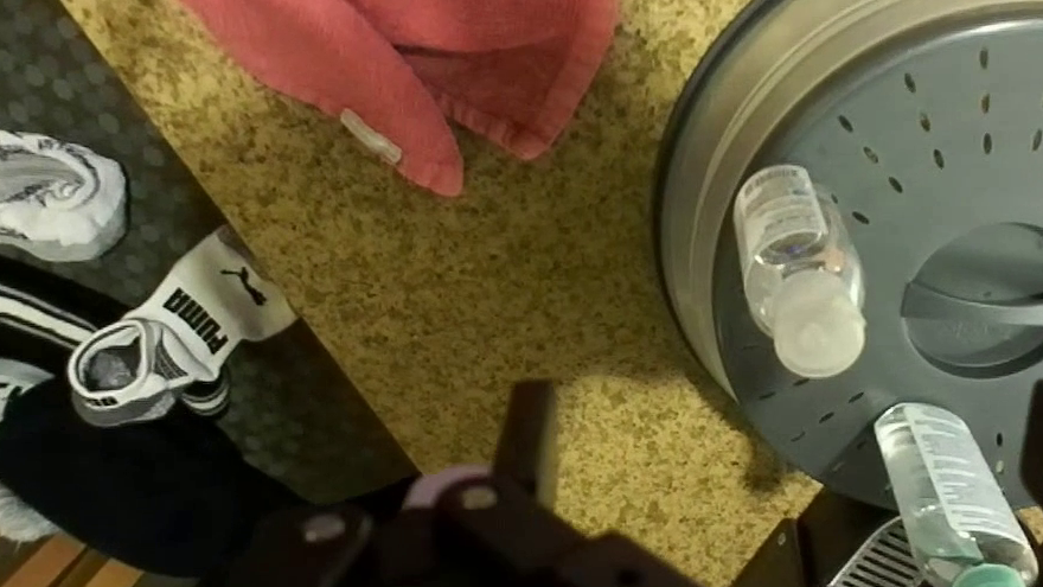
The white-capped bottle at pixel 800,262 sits 24.6cm from the camera.
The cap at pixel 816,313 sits 23.1cm from the camera.
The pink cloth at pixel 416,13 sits 33.1cm from the camera.
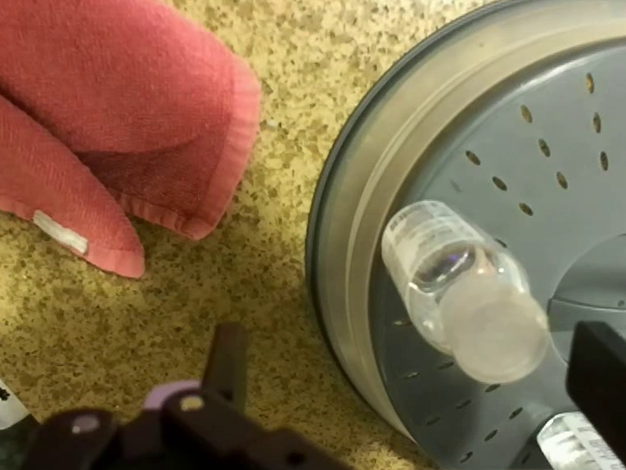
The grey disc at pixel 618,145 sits 22.4cm from the camera.
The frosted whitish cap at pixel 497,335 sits 14.7cm from the camera.
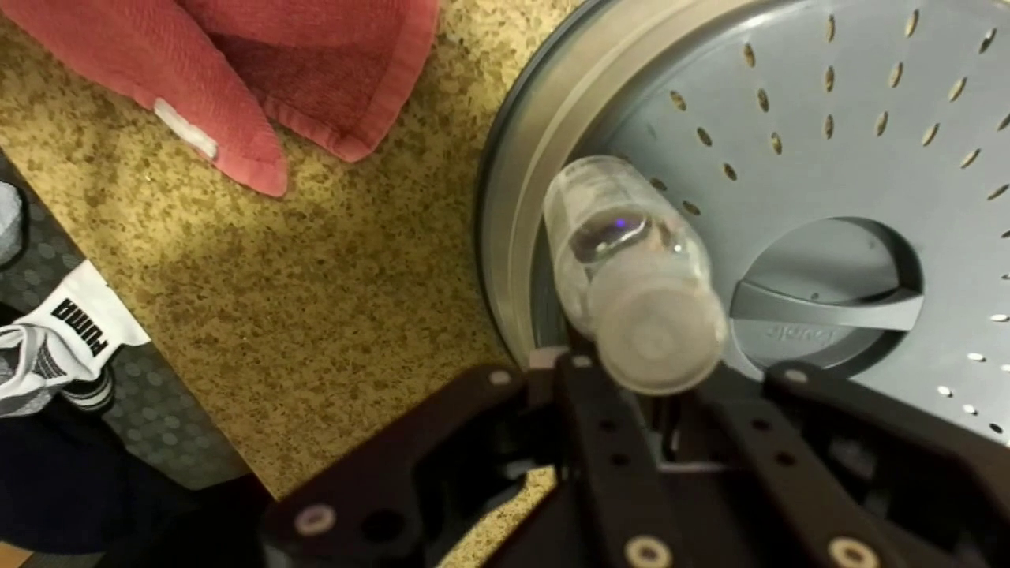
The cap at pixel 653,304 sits 11.0cm from the camera.
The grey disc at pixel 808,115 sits 18.3cm from the camera.
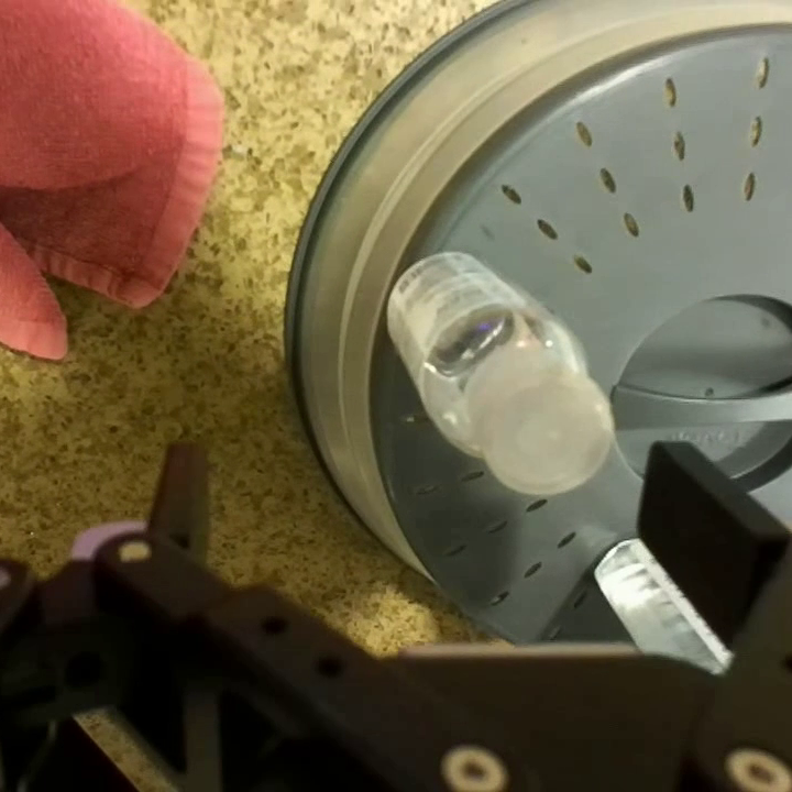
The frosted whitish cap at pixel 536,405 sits 14.5cm from the camera.
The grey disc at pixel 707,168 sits 22.2cm from the camera.
